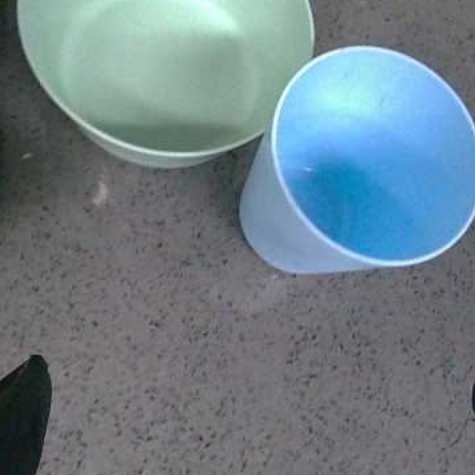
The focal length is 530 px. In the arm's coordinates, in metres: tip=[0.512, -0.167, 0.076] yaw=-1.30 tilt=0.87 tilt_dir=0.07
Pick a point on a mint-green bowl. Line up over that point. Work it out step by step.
Mint-green bowl: pixel (167, 44)
Where the gripper would land: (155, 412)
Gap right in the image ~ -0.006 m (measured in the arm's xy plane; from this camera angle, the point appears right of the landing spot)
Gap up in the image ~ 0.171 m
Image right, in the arm's axes = (cos(yaw), sin(yaw)) = (cos(-1.30), sin(-1.30)) = (0.267, -0.964)
Image up, in the arm's axes = (-sin(yaw), cos(yaw)) = (0.964, 0.267)
Move = gap right * image right + gap up * image up = -0.006 * (0.267, -0.964) + 0.171 * (0.964, 0.267) = (0.163, 0.051) m
New position = tip + move = (0.512, -0.167) + (0.163, 0.051) = (0.675, -0.116) m
Distance to move = sqrt(0.163**2 + 0.051**2) = 0.171 m
Already lined up (within 0.02 m)? 0.171 >= 0.02, so no
